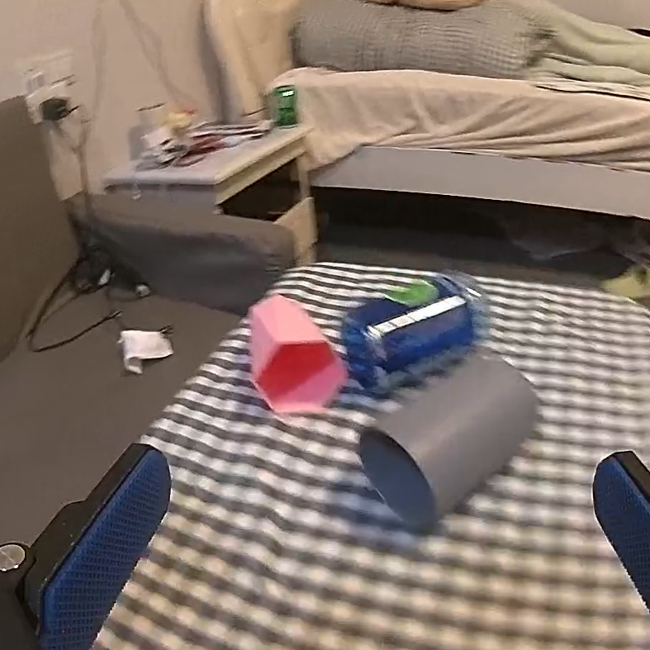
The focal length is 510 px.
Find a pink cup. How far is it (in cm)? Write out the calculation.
Position in the image: (294, 364)
Edges: (253, 382), (322, 333)
Apparent size = sqrt((322 - 253)**2 + (382 - 333)**2) = 85 px
Physical size ~ 6.2 cm
Depth = focal length * physical size / apparent size = 510 * 6.2 / 85 = 37.2 cm
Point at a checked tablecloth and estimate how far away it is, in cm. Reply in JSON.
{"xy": [345, 616], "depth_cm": 24.0}
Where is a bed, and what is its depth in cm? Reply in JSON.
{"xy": [552, 138], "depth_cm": 131.8}
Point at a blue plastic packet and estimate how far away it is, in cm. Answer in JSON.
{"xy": [413, 339], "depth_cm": 37.6}
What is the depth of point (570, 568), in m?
0.255
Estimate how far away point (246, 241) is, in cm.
84.6
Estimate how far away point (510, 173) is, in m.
1.398
